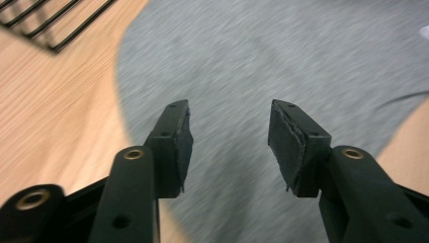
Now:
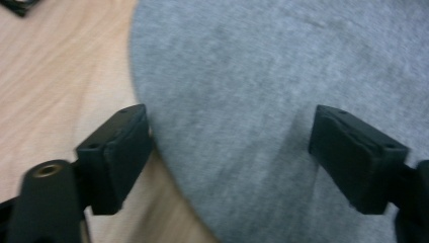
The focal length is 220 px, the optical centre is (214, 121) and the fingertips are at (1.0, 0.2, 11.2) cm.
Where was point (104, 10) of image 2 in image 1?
[106, 47]
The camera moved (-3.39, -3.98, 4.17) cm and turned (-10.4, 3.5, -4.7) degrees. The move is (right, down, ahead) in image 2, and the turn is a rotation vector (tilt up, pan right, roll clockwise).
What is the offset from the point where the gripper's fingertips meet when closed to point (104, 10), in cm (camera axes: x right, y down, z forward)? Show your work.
Match in image 1: (106, 47)
Lens distortion: small
With the camera's turn undone = (106, 47) rotated by (10.4, -3.5, 4.7) degrees = (87, -15)
Disparity in y = -15 - 10 = -25 px
Pixels from centre = -15 - 121 = -136 px
Depth = (focal length · move down - pixels from centre · move ahead) / disparity = (220 · (-3.98) - (-136) · 4.17) / (-25) = (-875.6 - (-567.12)) / (-25) = -308.48 / (-25) = 12.3 cm
Right of the camera = (x - centre x) · depth / focal length = (104 - 214) · 12.3 / 220 = -6.2 cm
Down from the camera = (y - centre y) · depth / focal length = (10 - 121) · 12.3 / 220 = -6.2 cm
From the fingertips = (right, down, depth) - fingertips = (-6.2, -6.2, 12.3) - (1.0, 0.2, 11.2) = (-7.2, -6.4, 1.1) cm
Between the fingers? no
